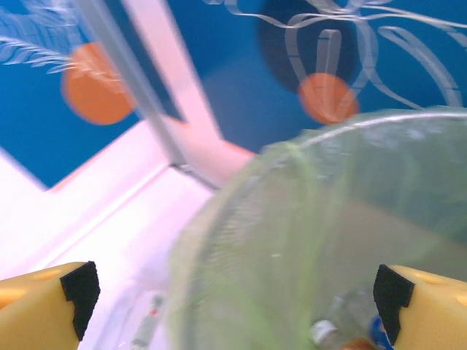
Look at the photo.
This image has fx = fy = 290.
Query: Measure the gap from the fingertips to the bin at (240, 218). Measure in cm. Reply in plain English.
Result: 10.2 cm, roughly.
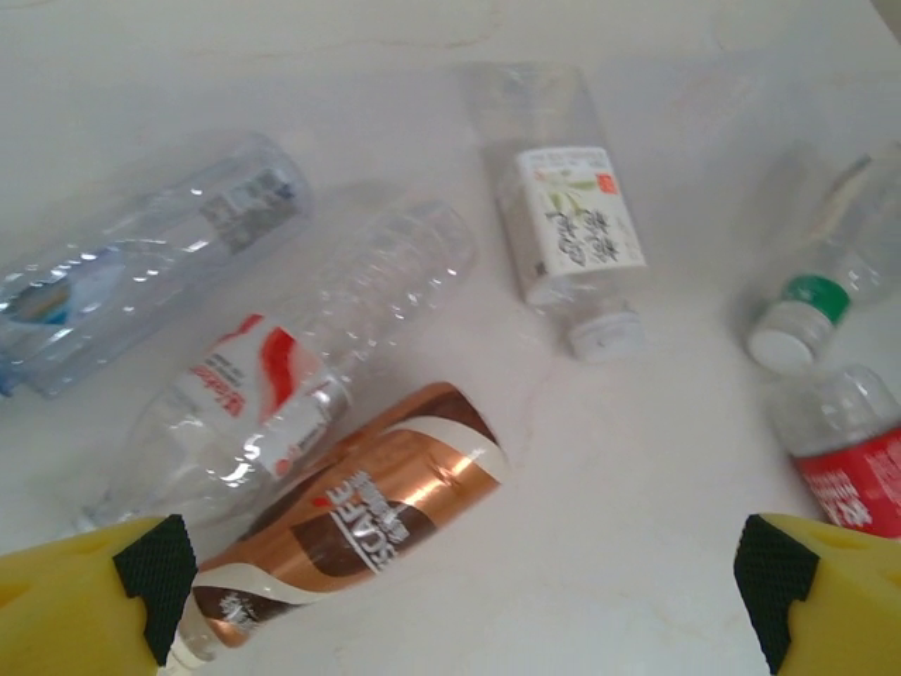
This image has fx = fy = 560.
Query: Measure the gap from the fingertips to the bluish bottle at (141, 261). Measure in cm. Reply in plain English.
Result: 21.8 cm, roughly.
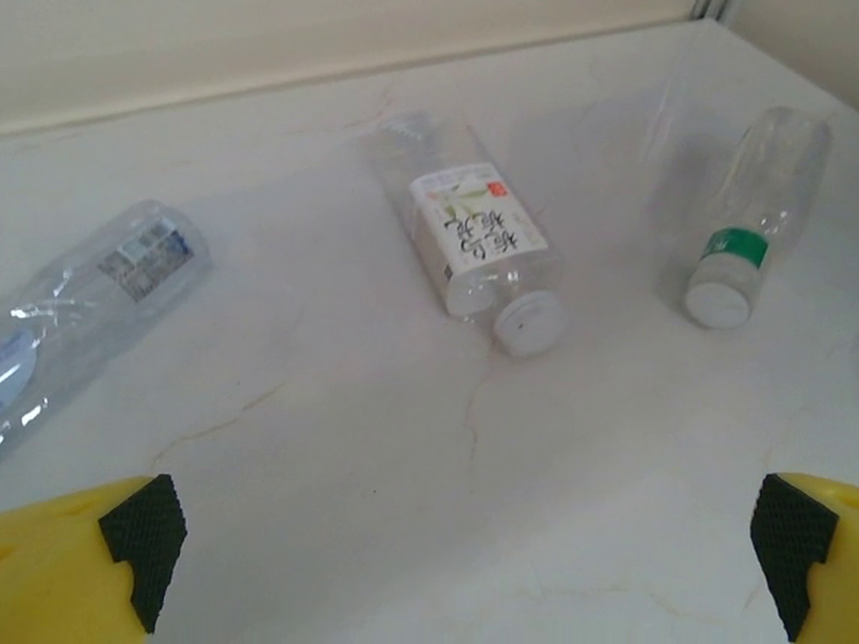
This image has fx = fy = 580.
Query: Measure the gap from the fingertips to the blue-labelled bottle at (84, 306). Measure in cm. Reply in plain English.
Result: 25.8 cm, roughly.
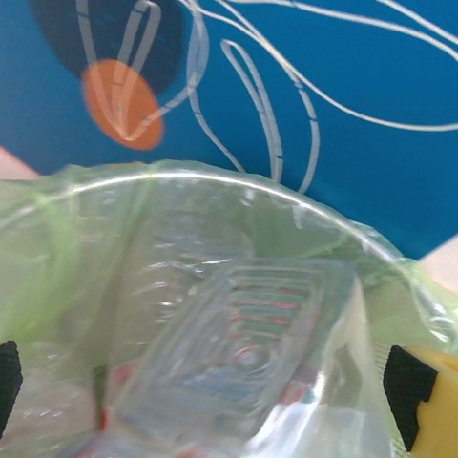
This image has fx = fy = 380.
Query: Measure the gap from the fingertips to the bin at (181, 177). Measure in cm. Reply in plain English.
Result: 10.9 cm, roughly.
